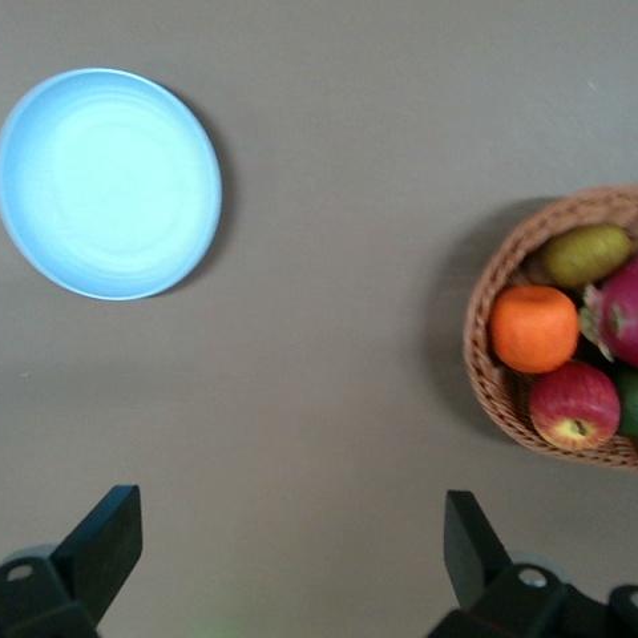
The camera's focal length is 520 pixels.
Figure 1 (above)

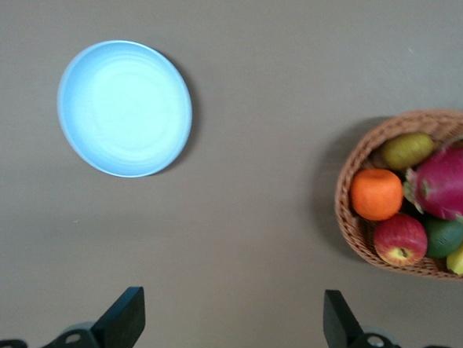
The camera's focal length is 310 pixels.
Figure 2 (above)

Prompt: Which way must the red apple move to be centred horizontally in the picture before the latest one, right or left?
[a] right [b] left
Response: b

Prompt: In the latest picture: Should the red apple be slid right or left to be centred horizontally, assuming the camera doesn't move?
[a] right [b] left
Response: b

